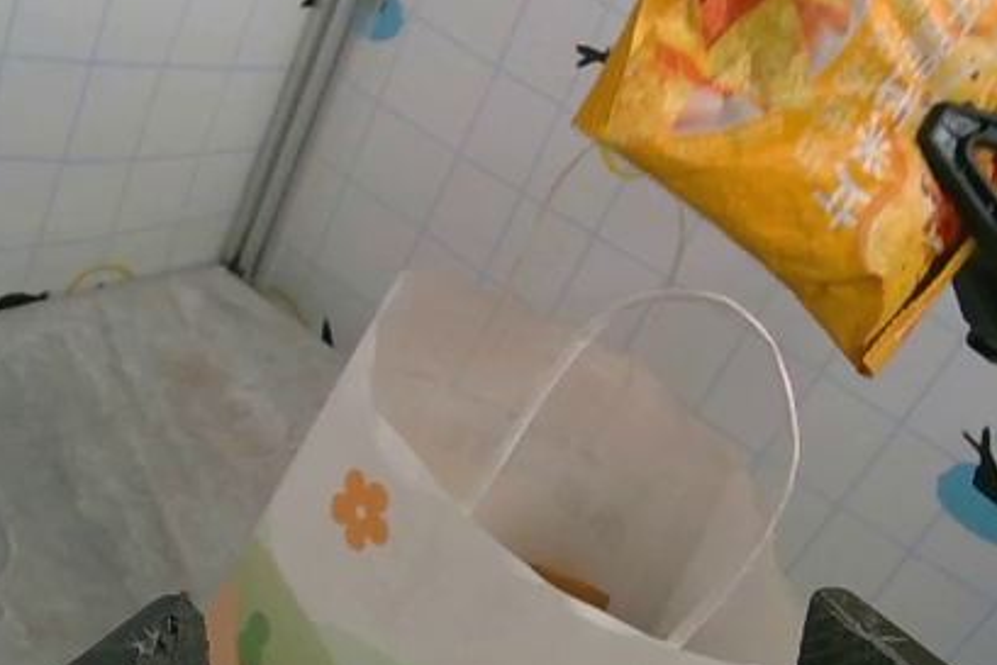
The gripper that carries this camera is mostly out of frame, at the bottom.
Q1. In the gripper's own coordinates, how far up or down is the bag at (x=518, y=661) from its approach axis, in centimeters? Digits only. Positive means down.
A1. 15.1

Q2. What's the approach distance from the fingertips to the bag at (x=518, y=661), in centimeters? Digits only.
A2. 13.6

